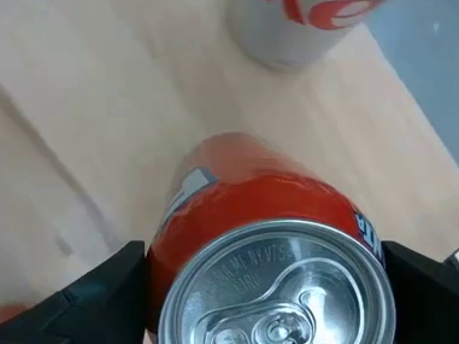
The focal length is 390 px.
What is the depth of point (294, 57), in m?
0.209
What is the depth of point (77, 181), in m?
0.225
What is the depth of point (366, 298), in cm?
8.9
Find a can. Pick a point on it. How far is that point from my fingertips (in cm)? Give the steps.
Where the fingertips would meet: at (279, 264), depth: about 10.9 cm
Can: at (271, 299), depth: about 8.7 cm
Forward = object depth - fingertip depth = 8.7 - 10.9 = -2.2 cm
Right of the fingertips: about -0.4 cm
Down from the fingertips: about 0.4 cm
Straight-line distance = sqrt(forward^2 + right^2 + down^2) = sqrt((-2.2)^2 + (-0.4)^2 + 0.4^2) = 2.3 cm
